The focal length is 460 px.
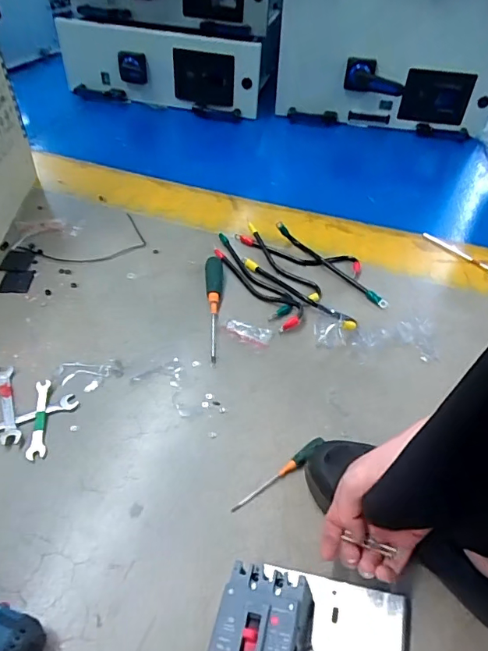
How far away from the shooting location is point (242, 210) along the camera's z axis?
97.5cm

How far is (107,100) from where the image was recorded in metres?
1.309

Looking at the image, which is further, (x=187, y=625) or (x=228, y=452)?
(x=228, y=452)

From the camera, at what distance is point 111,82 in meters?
1.310

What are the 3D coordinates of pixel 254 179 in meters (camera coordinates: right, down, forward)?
(0.031, -0.426, 1.337)

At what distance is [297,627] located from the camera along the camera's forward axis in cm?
41.3

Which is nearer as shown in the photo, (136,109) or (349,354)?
(349,354)

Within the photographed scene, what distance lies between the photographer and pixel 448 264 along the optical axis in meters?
0.863

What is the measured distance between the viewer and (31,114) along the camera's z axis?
143.7 cm

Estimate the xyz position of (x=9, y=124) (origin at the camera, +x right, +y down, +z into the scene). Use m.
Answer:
(-0.465, -0.398, 0.910)

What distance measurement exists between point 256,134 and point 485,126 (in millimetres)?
608

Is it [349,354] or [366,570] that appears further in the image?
[349,354]

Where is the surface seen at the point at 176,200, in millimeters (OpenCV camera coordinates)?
(-145, -268, 989)

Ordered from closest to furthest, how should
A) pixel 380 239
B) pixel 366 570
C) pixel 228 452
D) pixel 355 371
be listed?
pixel 366 570, pixel 228 452, pixel 355 371, pixel 380 239

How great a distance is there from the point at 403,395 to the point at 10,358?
58.8 centimetres

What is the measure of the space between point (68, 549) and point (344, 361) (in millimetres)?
449

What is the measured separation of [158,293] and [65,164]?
1.675 ft

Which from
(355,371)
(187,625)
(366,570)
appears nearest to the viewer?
(366,570)

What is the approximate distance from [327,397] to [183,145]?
0.919 meters

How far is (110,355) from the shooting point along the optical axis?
2.327 ft

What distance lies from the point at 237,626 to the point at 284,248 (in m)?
0.641

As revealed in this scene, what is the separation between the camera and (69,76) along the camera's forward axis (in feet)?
4.353

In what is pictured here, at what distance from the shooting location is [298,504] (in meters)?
0.558
